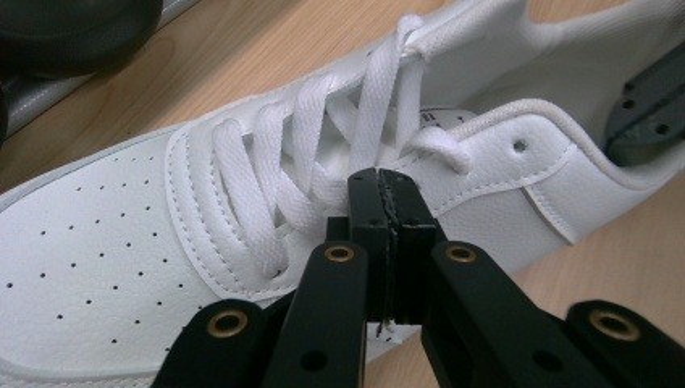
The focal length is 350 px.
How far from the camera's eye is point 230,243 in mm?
109

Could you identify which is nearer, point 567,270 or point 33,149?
point 33,149

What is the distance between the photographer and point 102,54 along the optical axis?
0.153 m

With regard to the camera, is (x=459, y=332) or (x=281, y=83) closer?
(x=459, y=332)

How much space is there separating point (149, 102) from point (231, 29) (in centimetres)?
6.6

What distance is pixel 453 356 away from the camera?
67 millimetres

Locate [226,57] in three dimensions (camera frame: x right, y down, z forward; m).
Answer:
(-0.065, -0.077, 0.198)

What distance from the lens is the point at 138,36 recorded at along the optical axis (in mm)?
162

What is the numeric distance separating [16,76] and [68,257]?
0.097 metres

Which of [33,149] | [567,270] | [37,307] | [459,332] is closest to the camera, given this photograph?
[459,332]

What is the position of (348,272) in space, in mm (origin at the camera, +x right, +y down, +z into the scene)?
(1, 15, 67)

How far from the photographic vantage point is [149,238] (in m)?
0.116

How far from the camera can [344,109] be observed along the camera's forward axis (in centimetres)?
11.1

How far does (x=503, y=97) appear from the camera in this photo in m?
0.129

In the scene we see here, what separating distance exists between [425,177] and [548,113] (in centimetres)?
3.5

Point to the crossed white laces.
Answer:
[307,128]

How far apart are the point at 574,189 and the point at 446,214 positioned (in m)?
0.042

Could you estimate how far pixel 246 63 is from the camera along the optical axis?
0.198m
